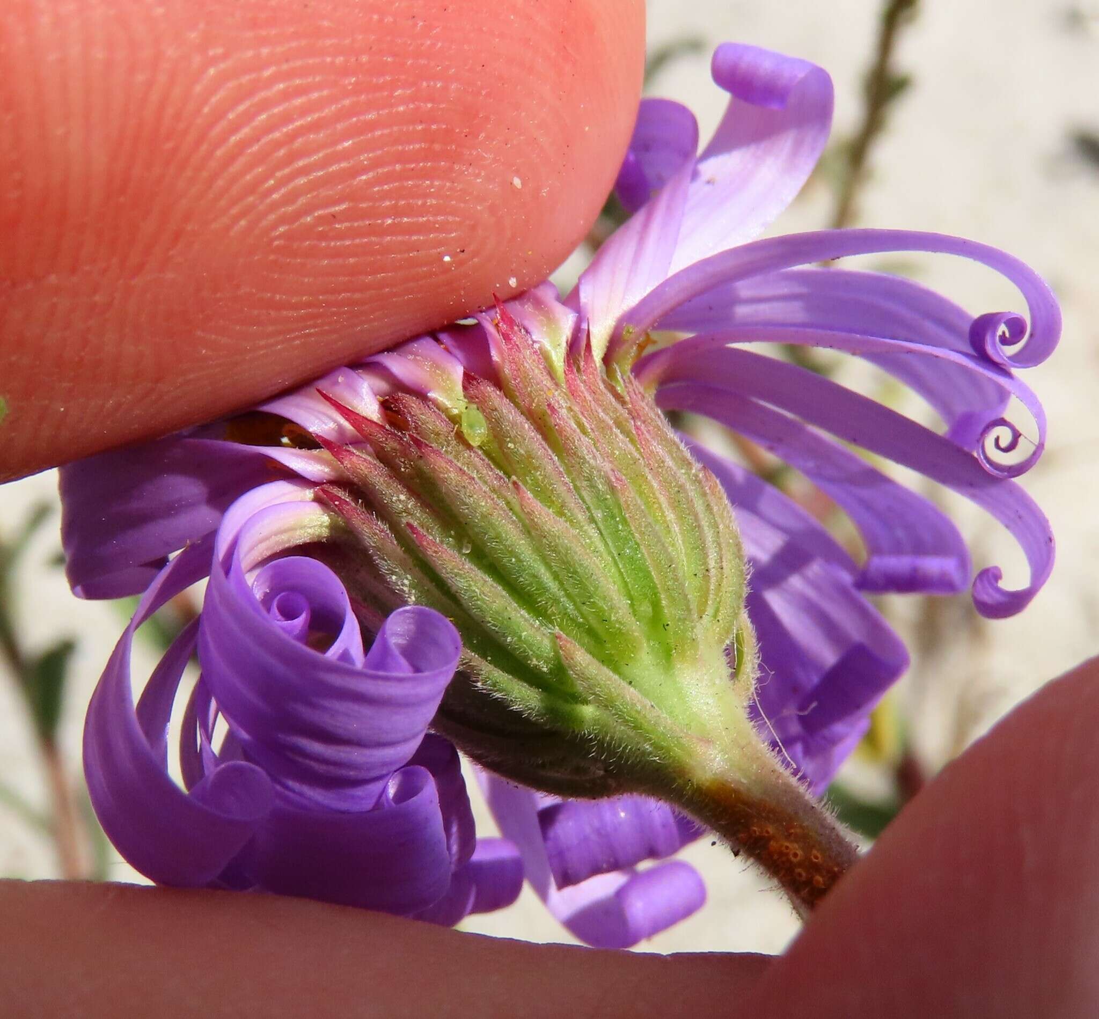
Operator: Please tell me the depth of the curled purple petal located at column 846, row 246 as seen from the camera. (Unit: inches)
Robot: The curled purple petal located at column 846, row 246 sits about 2.5 in away.
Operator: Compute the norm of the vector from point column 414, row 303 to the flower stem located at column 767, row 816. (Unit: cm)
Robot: Looks like 2.0 cm.
